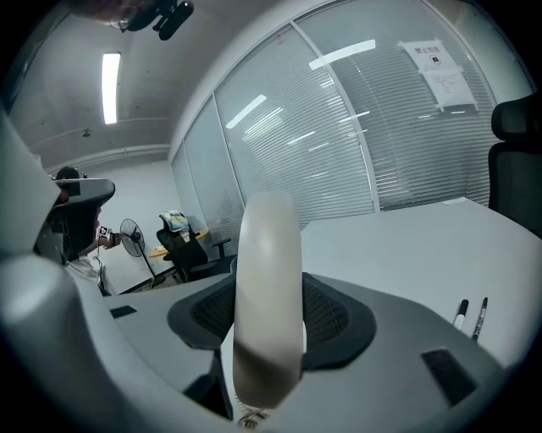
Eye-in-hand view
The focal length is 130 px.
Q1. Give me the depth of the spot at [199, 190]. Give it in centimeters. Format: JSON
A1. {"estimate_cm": 179.8}

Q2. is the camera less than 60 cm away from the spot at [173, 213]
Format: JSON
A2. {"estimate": false}

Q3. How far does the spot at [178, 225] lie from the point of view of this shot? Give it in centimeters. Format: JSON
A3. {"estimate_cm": 111.4}

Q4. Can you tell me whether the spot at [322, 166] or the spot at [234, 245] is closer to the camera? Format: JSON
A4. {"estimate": "spot at [322, 166]"}

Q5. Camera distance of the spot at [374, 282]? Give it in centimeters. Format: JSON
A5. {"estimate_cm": 24.2}

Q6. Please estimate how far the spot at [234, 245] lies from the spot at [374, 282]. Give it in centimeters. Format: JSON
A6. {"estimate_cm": 160.3}

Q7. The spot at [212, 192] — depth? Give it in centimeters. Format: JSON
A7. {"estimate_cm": 156.8}

